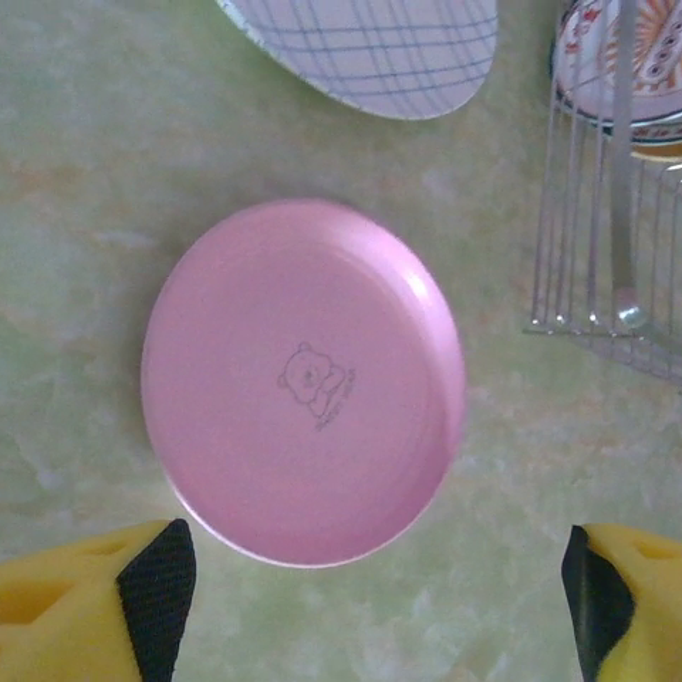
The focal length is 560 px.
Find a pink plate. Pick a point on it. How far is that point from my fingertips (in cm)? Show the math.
Where the fingertips would meet: at (380, 515), depth ≈ 9.5 cm
Pink plate: at (306, 372), depth ≈ 32.4 cm
Ahead = object depth - fingertip depth = 32.4 - 9.5 = 22.9 cm
Right of the fingertips ≈ -4.0 cm
Down from the fingertips ≈ -1.1 cm
Total distance = √(ahead² + right² + down²) = √(22.9² + (-4.0)² + (-1.1)²) = 23.3 cm
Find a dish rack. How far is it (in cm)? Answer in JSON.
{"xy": [655, 262], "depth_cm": 57.0}
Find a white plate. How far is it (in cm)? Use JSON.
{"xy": [391, 57], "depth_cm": 37.6}
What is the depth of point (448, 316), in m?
0.361
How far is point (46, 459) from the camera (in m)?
0.250
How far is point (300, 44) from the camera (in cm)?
33.4
